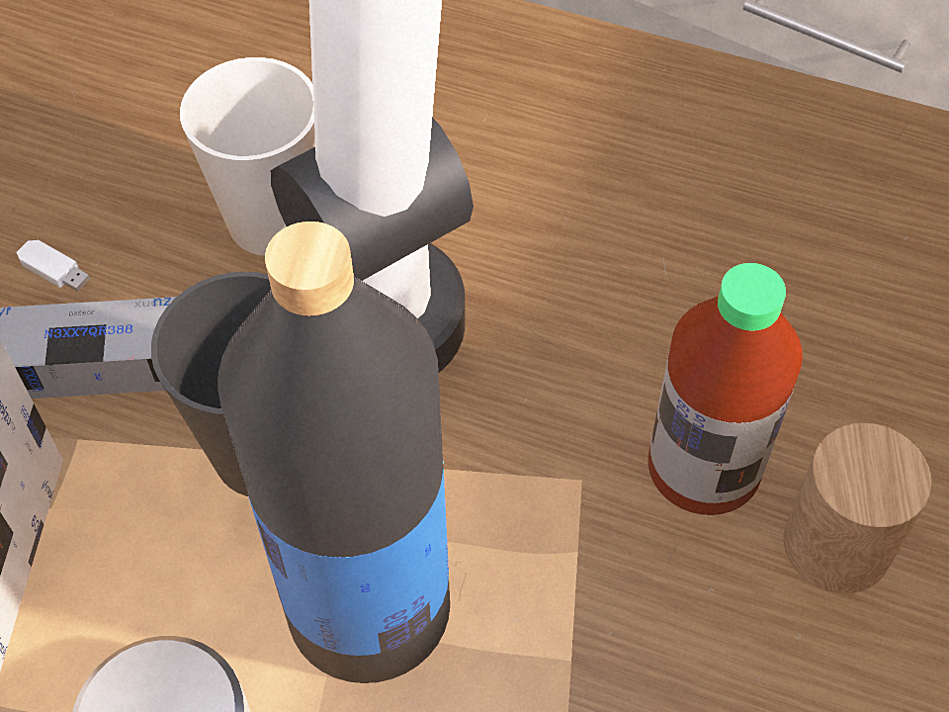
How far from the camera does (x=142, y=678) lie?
0.695 m

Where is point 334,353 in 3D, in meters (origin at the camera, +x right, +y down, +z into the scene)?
(-0.051, -0.001, 0.511)

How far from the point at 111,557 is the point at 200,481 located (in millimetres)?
64

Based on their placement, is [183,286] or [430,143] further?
[183,286]

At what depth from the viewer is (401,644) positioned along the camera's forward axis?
27.47 inches

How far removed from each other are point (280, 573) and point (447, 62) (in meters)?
0.452

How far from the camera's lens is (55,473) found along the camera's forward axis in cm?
79.1

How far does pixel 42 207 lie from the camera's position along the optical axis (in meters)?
0.905

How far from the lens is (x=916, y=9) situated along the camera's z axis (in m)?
1.256

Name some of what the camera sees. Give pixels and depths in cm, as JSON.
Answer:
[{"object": "bottle", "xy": [725, 394], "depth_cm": 68.1}, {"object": "cylinder", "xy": [856, 506], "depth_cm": 69.4}]

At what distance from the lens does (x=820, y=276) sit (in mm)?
872

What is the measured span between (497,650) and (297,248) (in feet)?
1.053

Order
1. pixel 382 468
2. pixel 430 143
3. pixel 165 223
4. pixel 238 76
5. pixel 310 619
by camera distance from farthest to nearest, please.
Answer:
pixel 165 223
pixel 238 76
pixel 430 143
pixel 310 619
pixel 382 468

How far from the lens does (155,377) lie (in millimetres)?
816

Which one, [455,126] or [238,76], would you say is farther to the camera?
[455,126]

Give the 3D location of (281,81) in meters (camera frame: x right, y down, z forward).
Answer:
(-0.116, -0.164, 0.838)

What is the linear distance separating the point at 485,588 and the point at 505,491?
60 millimetres

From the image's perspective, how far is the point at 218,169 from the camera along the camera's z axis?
31.61 inches
